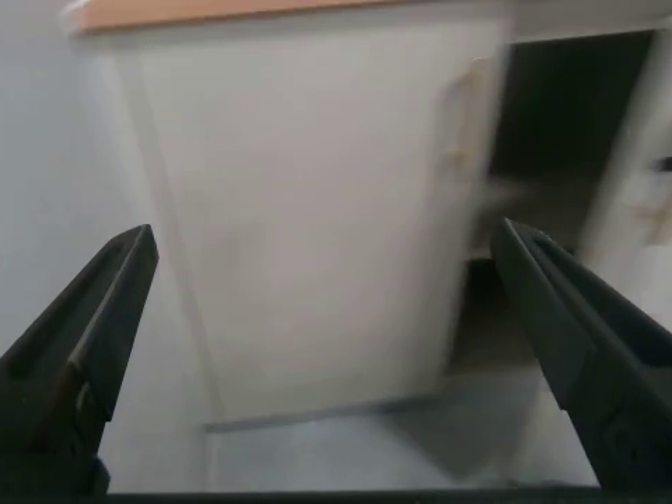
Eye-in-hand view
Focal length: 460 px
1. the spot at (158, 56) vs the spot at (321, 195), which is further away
The spot at (321, 195)
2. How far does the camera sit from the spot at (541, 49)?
Roughly 503 mm
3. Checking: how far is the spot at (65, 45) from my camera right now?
Roughly 332 mm
